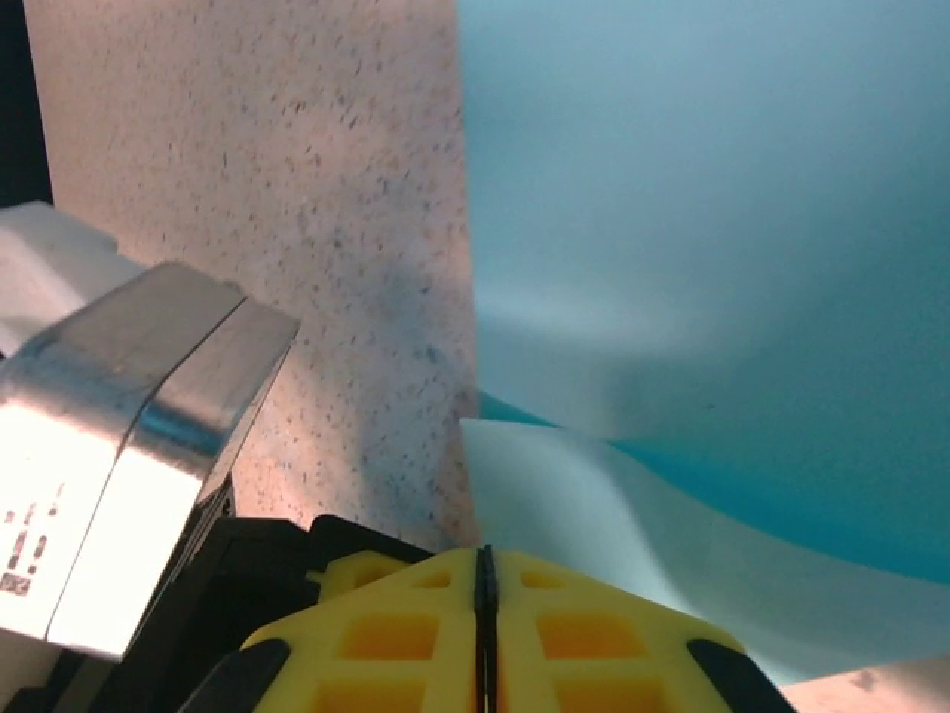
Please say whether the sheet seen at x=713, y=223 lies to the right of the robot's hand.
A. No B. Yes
B
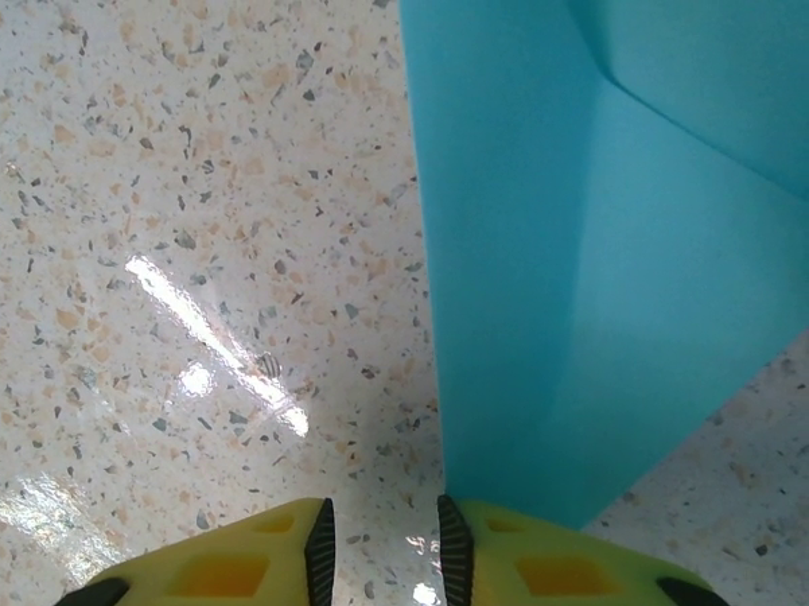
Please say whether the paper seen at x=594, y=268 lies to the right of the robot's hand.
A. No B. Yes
B
